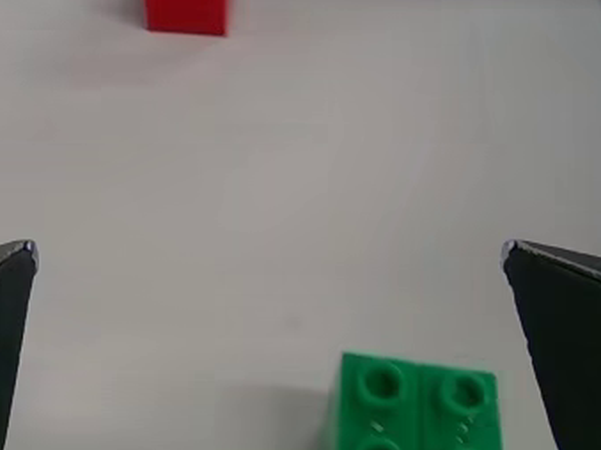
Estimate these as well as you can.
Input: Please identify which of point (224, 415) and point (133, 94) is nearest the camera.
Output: point (224, 415)
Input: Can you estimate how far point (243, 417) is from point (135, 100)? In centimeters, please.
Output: 11.8
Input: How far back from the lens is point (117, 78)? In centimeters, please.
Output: 23.7
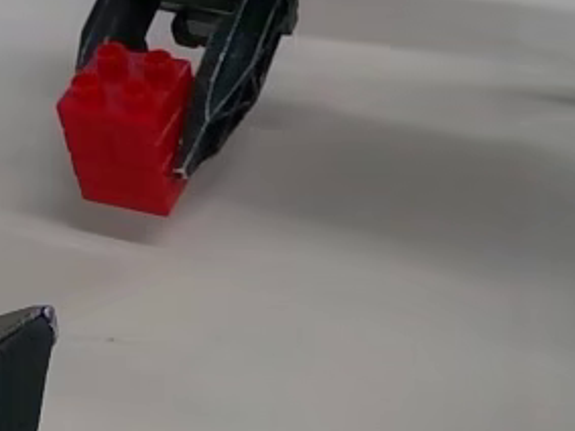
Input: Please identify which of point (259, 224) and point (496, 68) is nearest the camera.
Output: point (259, 224)
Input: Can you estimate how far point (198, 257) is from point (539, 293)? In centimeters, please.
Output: 10.9
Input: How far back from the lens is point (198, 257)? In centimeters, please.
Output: 26.0
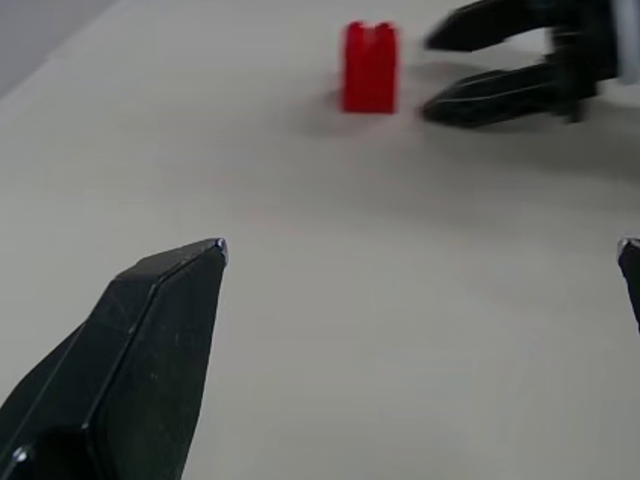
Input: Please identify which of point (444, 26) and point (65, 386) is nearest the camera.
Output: point (65, 386)
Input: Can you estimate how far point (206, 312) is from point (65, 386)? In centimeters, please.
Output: 3.2
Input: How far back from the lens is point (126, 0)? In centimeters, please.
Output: 45.6
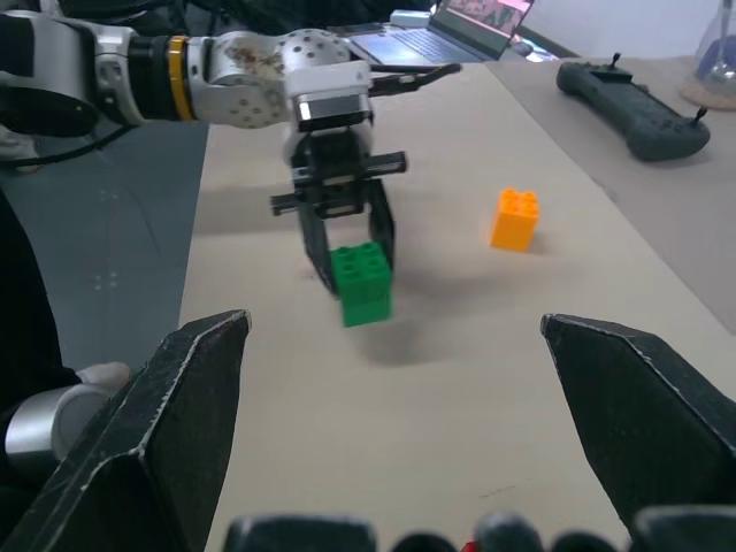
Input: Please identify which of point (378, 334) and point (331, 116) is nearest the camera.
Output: point (331, 116)
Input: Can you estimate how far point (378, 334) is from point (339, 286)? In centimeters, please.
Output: 6.4
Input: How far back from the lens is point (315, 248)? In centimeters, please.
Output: 28.2
